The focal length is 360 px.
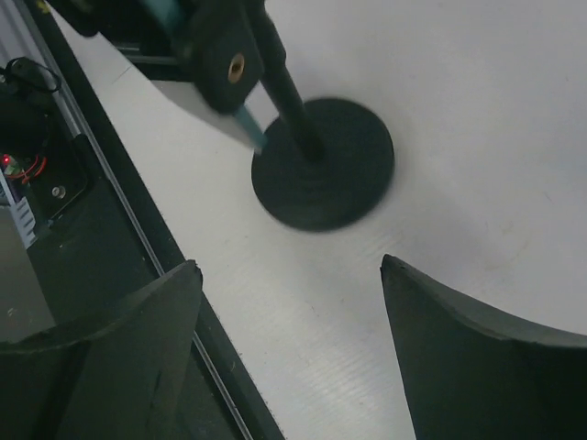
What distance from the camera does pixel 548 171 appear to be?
247 mm

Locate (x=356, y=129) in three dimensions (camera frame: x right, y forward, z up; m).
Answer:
(0.048, 0.276, 0.074)

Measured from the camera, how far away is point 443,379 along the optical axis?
9.0 centimetres

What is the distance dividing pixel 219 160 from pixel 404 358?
0.258m

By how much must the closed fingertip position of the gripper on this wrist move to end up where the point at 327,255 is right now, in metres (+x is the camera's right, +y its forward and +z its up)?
(0.028, 0.141, -0.007)

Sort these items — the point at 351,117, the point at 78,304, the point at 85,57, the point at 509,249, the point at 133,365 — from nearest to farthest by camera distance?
1. the point at 133,365
2. the point at 509,249
3. the point at 351,117
4. the point at 78,304
5. the point at 85,57

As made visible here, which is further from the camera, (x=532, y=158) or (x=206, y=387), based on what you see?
(x=206, y=387)

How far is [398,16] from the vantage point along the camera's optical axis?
292 mm

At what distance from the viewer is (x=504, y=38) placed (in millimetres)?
265

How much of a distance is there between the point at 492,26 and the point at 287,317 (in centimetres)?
27.7

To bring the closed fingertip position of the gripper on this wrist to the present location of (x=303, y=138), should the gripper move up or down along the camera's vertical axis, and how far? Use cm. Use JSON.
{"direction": "up", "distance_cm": 7.5}

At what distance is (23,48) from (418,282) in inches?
21.31

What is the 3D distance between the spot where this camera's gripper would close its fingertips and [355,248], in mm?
144

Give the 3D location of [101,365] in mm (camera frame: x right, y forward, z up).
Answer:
(-40, 73, -29)

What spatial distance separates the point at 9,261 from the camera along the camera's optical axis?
0.402m

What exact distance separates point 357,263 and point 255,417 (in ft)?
0.512

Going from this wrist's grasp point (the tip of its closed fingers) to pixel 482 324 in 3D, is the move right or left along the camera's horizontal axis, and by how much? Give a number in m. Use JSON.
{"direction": "right", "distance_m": 0.044}

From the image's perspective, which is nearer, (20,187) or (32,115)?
(32,115)

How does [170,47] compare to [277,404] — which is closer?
[170,47]

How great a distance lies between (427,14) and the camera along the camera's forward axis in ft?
0.934

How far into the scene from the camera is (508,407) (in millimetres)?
63

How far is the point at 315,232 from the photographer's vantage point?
11.41 inches

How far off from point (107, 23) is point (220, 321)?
251 millimetres

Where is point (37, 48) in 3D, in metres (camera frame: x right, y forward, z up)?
(-0.309, 0.426, 0.212)

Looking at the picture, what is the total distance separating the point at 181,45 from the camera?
0.099m

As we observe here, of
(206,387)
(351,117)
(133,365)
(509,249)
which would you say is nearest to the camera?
(133,365)

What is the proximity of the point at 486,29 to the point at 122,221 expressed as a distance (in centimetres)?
36.1
